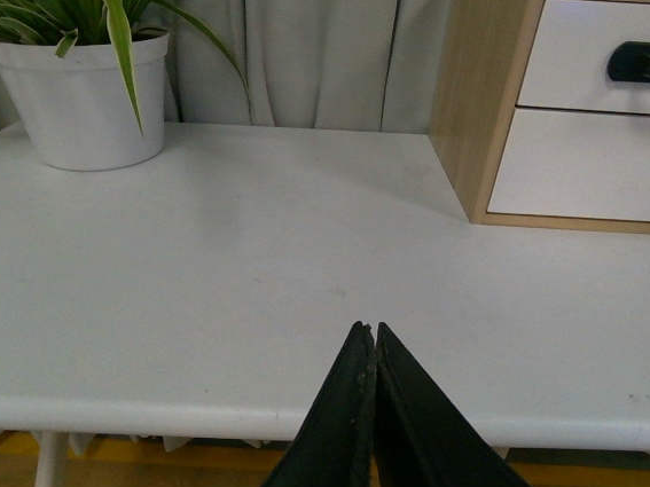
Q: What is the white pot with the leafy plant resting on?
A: The pot is resting on the white tabletop.
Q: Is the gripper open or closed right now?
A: It looks closed.
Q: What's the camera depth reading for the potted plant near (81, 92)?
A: The camera is 44.1 cm from the potted plant near (81, 92).
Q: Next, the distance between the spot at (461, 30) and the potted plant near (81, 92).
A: approx 40.4 cm
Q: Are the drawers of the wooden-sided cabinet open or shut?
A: The drawers that can be seen are shut.
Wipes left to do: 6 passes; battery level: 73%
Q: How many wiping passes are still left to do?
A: There are 6 passes left to do.
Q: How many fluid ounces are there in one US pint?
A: There are 16 US fluid ounces in one US pint.
